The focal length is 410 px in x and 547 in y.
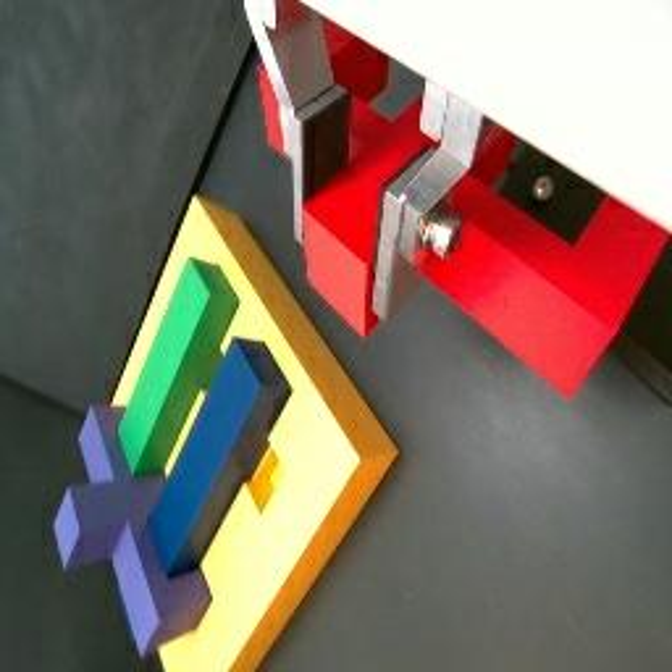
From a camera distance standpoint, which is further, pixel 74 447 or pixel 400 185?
pixel 74 447

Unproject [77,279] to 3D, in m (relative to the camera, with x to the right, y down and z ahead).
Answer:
(-0.283, -0.050, 0.460)

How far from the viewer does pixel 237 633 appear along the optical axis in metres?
0.285

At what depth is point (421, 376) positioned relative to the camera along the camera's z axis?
0.910ft

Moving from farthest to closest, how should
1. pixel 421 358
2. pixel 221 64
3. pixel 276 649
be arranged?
pixel 221 64, pixel 276 649, pixel 421 358

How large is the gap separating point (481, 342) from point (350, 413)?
8.9 cm

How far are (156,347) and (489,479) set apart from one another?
251 mm

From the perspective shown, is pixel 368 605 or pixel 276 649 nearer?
pixel 368 605

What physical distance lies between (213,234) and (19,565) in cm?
31.2

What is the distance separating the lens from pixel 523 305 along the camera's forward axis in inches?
5.30

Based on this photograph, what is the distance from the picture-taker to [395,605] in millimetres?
275

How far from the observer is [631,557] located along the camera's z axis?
20.4 centimetres

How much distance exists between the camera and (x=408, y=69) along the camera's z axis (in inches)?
11.86

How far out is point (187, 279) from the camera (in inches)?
11.96

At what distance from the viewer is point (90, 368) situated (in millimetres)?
495

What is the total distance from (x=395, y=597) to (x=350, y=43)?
0.252m

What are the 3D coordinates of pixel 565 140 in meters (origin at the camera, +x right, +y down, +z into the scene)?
(0.040, -0.025, 0.068)

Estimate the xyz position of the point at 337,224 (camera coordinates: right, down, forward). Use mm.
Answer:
(3, -30, 142)

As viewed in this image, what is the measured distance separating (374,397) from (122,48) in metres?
0.346

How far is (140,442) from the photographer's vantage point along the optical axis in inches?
12.85

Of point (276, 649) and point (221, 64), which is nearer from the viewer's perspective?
point (276, 649)

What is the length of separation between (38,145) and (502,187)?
441 mm

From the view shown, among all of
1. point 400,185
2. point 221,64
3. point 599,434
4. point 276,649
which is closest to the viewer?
point 400,185
